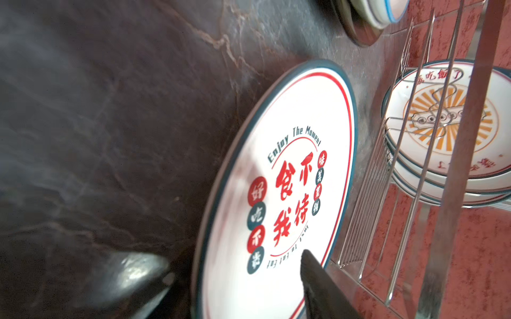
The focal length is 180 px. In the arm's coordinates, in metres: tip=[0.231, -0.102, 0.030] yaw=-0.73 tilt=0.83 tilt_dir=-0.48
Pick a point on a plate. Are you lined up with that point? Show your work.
Plate: pixel (275, 206)
Going straight down, the gripper lands at: (233, 247)
Offset right in the picture ≈ 0.043 m
Offset up in the picture ≈ 0.006 m
Picture right, in the arm's axes = (cos(yaw), sin(yaw)) = (cos(-0.73), sin(-0.73)) = (0.745, -0.667)
Picture up, in the arm's axes = (-sin(yaw), cos(yaw)) = (0.667, 0.745)
Move = offset right × picture right + offset up × picture up = 0.043 × (0.745, -0.667) + 0.006 × (0.667, 0.745) = (0.036, -0.024) m
Goal = tip + move = (0.231, -0.102) + (0.036, -0.024) = (0.267, -0.126) m
Distance to move = √(0.036² + (-0.024)²) = 0.043 m
Lined up (within 0.02 m)? 0.043 ≥ 0.02, so no
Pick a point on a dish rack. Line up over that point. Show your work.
Dish rack: pixel (430, 295)
Going straight down, the gripper lands at: (233, 247)
Offset right in the picture ≈ 0.144 m
Offset up in the picture ≈ -0.082 m
Picture right, in the arm's axes = (cos(yaw), sin(yaw)) = (cos(-0.73), sin(-0.73)) = (0.745, -0.667)
Picture up, in the arm's axes = (-sin(yaw), cos(yaw)) = (0.667, 0.745)
Move = offset right × picture right + offset up × picture up = 0.144 × (0.745, -0.667) + (-0.082) × (0.667, 0.745) = (0.053, -0.157) m
Goal = tip + move = (0.231, -0.102) + (0.053, -0.157) = (0.284, -0.259) m
Distance to move = √(0.053² + (-0.157)²) = 0.166 m
Lined up before moving (within 0.02 m)? 0.166 ≥ 0.02, so no
